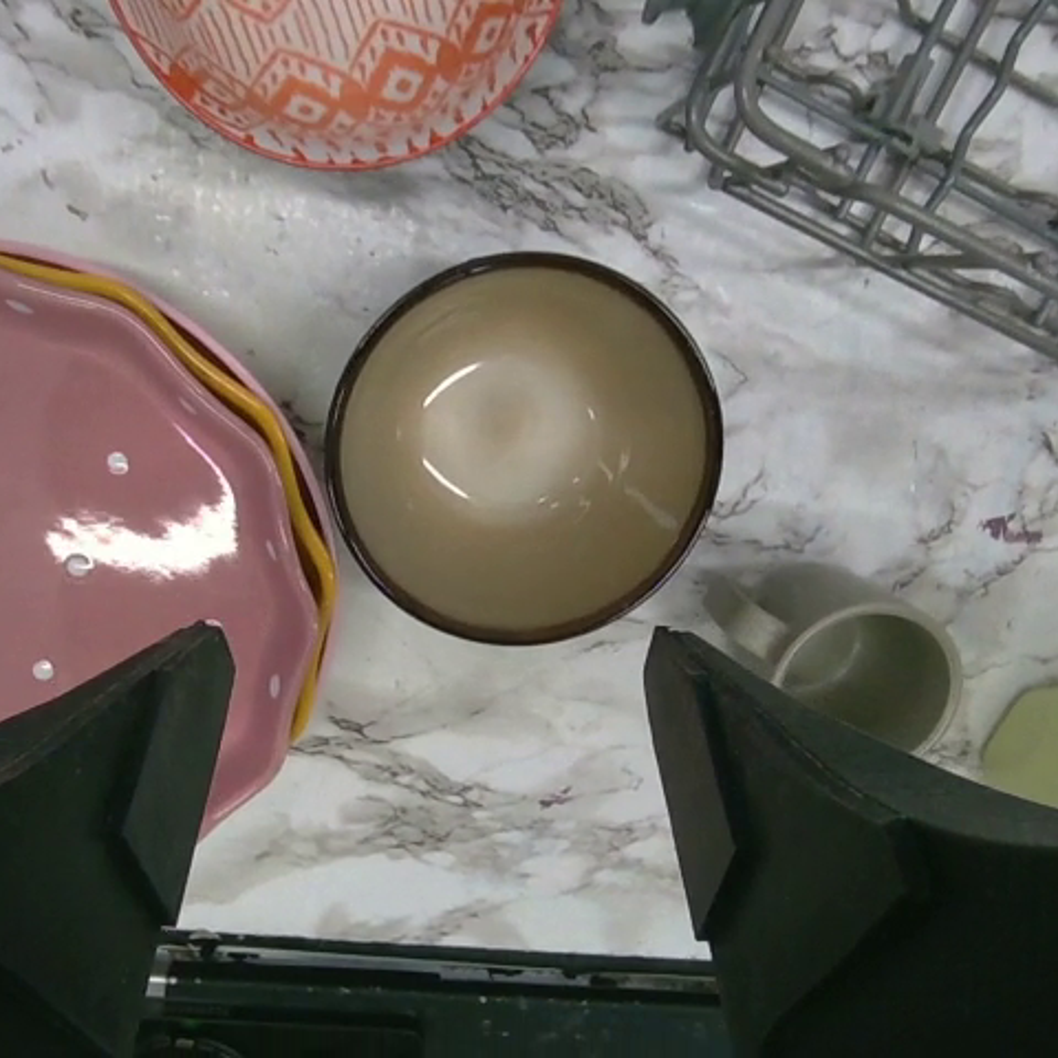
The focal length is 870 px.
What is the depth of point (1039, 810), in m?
0.073
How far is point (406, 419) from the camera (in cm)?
28.9
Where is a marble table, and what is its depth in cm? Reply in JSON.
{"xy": [997, 474], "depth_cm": 32.2}
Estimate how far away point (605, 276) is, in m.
0.233
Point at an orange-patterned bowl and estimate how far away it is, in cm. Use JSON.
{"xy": [336, 67], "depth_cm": 25.3}
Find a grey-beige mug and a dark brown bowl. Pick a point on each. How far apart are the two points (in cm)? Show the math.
Grey-beige mug: at (854, 664), depth ≈ 32.6 cm
Dark brown bowl: at (521, 439), depth ≈ 30.3 cm
Difference in the image plane ≈ 15.2 cm
Depth difference = 32.6 - 30.3 = 2.3 cm
Straight-line distance = sqrt(difference in the image plane^2 + depth difference^2) = sqrt(15.2^2 + 2.3^2) = 15.4 cm
